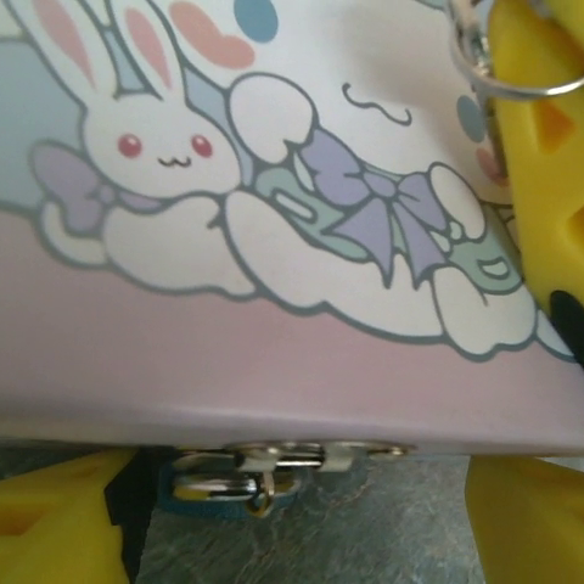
- Sweeping the padlock near (217, 493) farther from the key near (469, 43): fingers go on which side of the padlock near (217, 493), right or left, in the camera view? Return JSON.
- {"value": "right"}
- If the key near (469, 43) were nudged away from the picture's centre line, which way would it travel, right or left? Return JSON.
- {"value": "right"}
- Treated as a south-up map, would the key near (469, 43) lie to the north of the padlock near (217, 493)? Return JSON.
- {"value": "no"}
